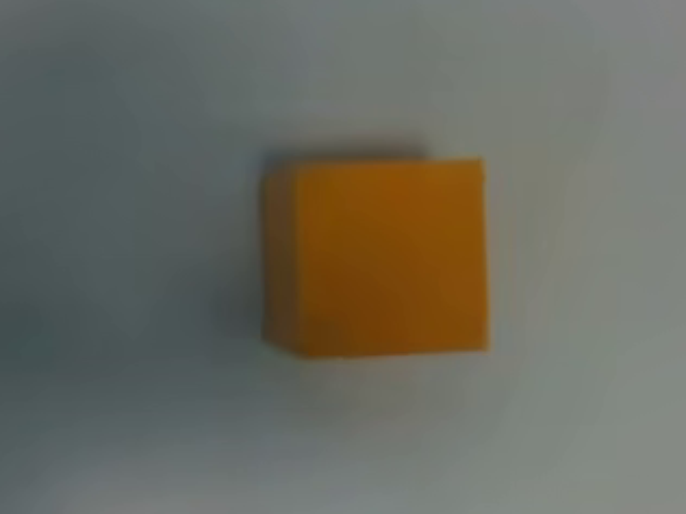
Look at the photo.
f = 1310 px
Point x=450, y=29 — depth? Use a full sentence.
Along the camera's viewing axis, point x=450, y=29 is 28.5 centimeters out.
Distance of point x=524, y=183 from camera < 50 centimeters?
yes
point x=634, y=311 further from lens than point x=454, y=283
yes
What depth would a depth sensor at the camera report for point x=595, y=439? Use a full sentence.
The camera is separated from point x=595, y=439 by 29.0 centimeters.
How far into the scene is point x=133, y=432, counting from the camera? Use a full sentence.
Point x=133, y=432 is at a depth of 26.8 centimeters.
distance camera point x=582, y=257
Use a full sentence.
Point x=582, y=257 lies at roughly 29.0 centimeters from the camera.
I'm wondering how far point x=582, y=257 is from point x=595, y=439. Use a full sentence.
Going straight from point x=595, y=439 to point x=582, y=257 covers 4.0 centimeters.
